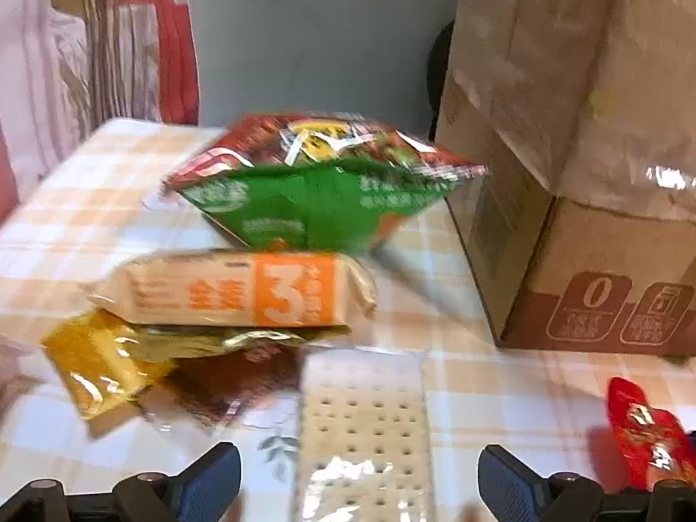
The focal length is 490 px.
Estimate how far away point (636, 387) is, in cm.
18.9
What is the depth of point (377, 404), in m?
0.18
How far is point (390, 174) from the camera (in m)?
0.20
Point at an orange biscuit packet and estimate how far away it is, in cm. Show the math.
Pixel: (205, 286)
Edges: (231, 326), (233, 251)
Size in pixels = √((233 − 231)² + (326 − 251)²) = 75 px
Physical size ≈ 3.0 cm
Distance from the camera = focal length × physical size ÷ size in pixels = 490 × 3.0 ÷ 75 = 19.6 cm
